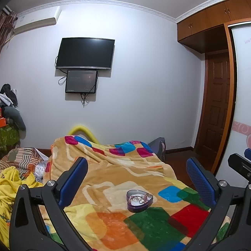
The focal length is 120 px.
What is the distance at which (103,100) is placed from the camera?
1.53 metres

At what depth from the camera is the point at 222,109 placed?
1.45 m

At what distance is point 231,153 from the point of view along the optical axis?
2.771ft

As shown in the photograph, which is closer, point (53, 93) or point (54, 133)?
point (53, 93)

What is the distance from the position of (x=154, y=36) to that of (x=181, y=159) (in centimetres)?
210.7

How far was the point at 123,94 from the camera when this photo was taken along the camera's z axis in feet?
5.17

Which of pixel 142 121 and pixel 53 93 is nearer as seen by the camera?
pixel 53 93

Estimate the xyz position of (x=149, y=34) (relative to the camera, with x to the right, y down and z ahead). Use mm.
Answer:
(335, -1403, 1415)

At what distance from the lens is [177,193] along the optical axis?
41.3 centimetres

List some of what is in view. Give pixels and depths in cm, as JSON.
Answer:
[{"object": "TV", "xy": [85, 53], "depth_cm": 123.2}, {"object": "purple heart-shaped tin", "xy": [139, 200], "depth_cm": 37.2}]

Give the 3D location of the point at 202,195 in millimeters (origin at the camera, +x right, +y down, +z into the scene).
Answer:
(64, 61, 72)

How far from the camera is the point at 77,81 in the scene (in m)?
1.30

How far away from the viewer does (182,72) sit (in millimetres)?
1711

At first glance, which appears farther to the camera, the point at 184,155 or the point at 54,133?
the point at 184,155

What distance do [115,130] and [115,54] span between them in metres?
1.05

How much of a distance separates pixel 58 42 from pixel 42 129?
1.21m

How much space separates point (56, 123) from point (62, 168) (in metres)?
1.04

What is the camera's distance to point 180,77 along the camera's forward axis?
67.84 inches
